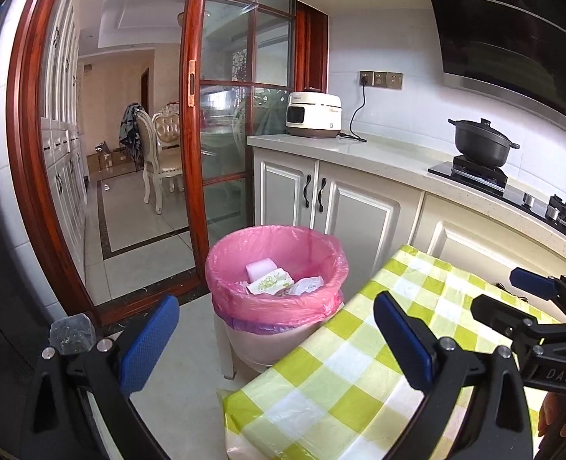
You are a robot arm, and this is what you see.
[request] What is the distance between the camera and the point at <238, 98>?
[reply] Somewhere near 1058 mm.
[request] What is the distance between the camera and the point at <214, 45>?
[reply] Somewhere near 835 mm.
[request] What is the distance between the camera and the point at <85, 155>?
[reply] Somewhere near 3246 mm.
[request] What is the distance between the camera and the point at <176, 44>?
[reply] Somewhere near 3148 mm.
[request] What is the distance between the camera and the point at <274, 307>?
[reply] Somewhere near 323 mm.
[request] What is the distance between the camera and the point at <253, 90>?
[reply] Somewhere near 1092 mm.
